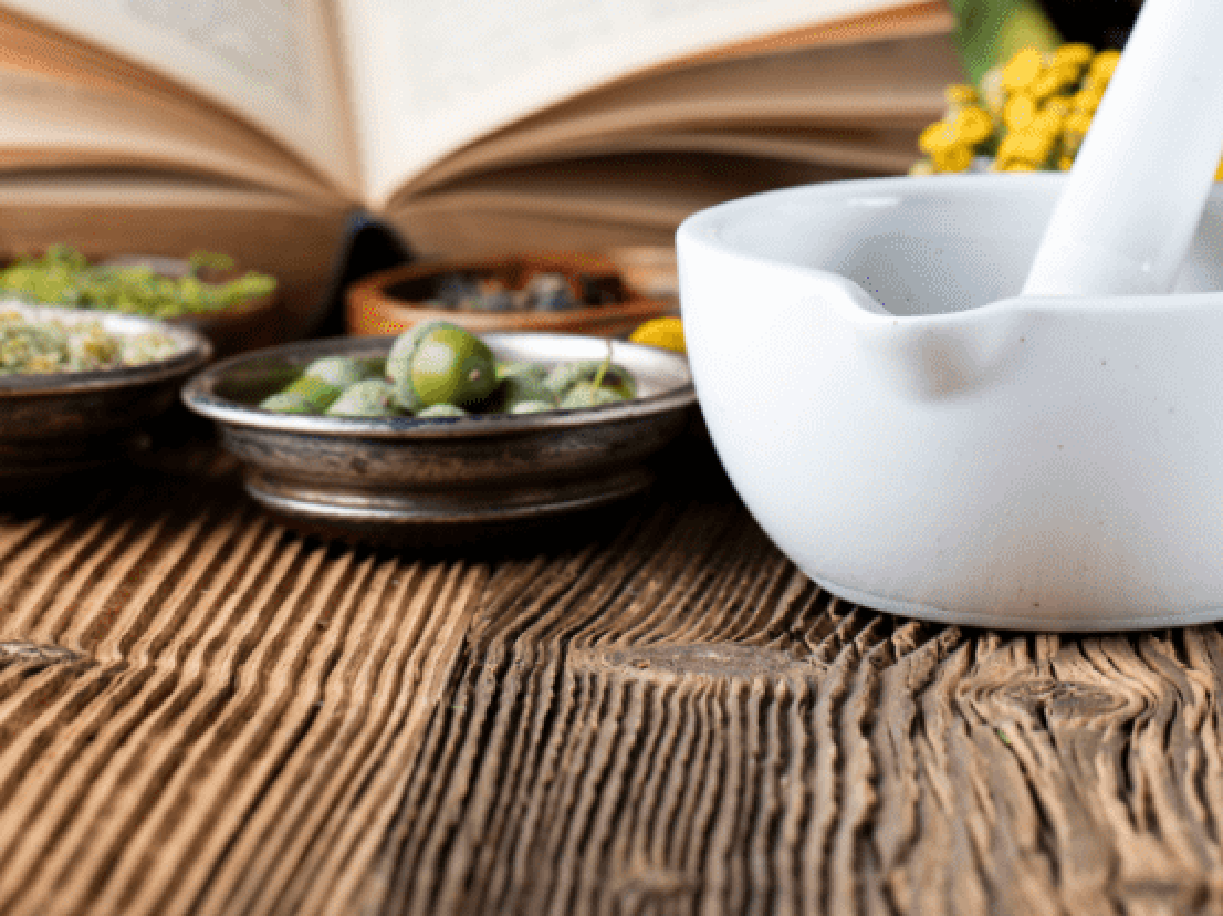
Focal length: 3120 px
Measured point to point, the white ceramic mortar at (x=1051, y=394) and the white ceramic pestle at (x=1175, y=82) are 7.1 cm apart.
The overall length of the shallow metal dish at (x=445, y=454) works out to 8.3 cm.
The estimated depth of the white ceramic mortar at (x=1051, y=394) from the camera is 49.9 cm.
